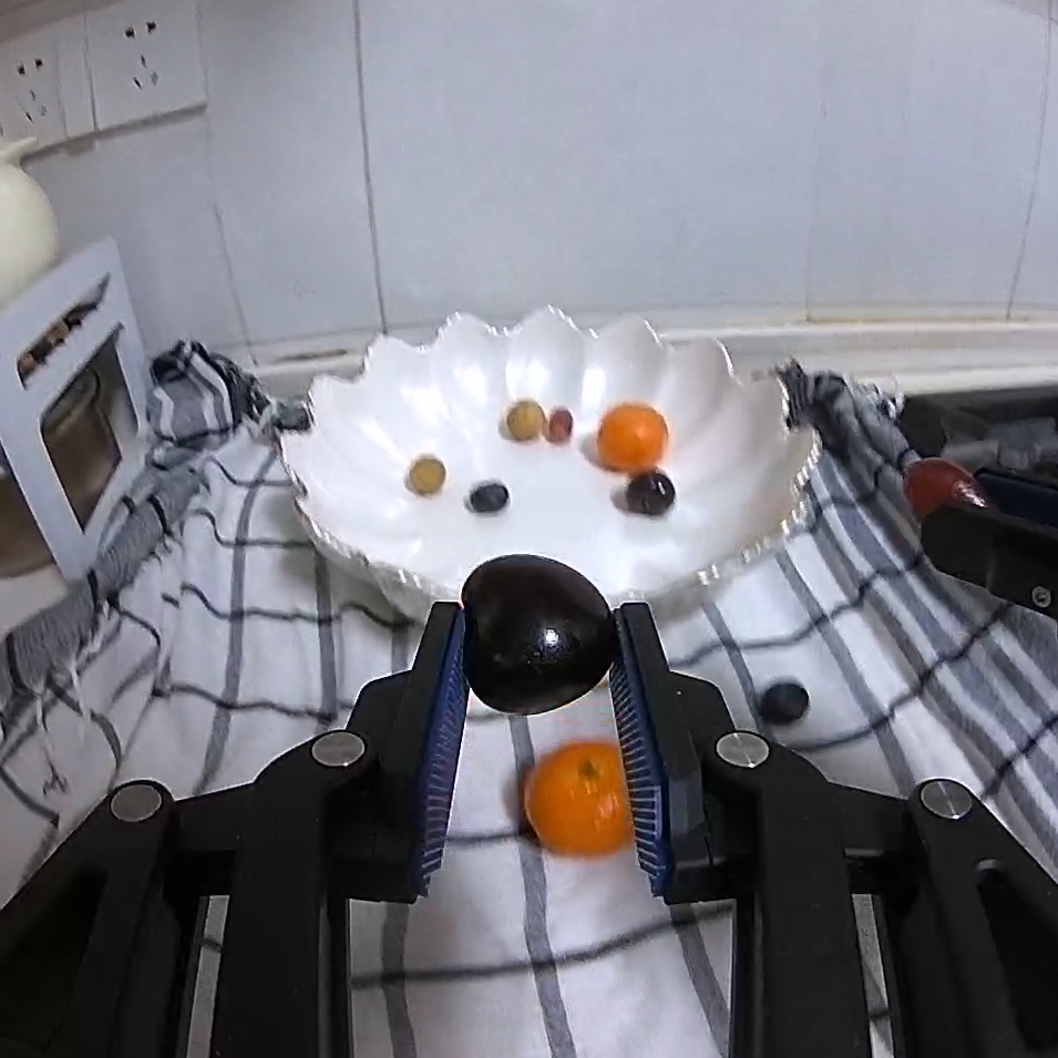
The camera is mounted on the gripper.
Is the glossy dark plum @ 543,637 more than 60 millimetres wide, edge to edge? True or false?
false
